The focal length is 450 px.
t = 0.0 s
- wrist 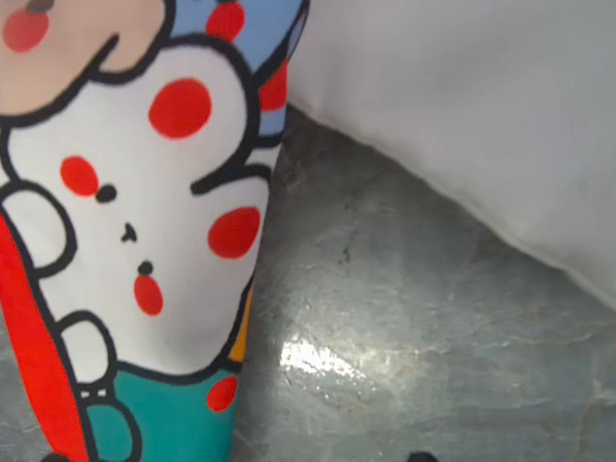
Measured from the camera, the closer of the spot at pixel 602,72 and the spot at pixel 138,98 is the spot at pixel 138,98.
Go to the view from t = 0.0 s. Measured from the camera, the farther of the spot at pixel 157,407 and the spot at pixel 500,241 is the spot at pixel 500,241.
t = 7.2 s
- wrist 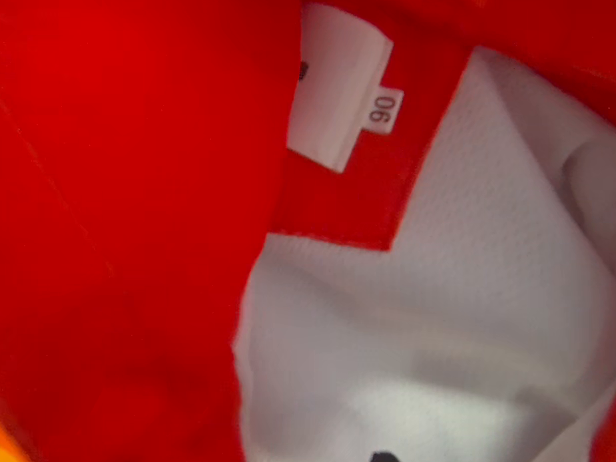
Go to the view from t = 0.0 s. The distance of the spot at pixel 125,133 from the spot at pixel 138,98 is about 0.8 centimeters.
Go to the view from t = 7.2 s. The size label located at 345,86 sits 10.4 centimeters from the camera.
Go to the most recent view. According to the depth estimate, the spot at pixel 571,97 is 11.1 centimeters from the camera.
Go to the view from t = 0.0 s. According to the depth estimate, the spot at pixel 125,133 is 9.5 centimeters from the camera.
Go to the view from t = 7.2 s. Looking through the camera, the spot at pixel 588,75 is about 9.8 centimeters away.
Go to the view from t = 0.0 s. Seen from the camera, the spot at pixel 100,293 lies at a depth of 11.1 centimeters.
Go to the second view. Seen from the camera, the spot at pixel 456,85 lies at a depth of 10.9 centimeters.
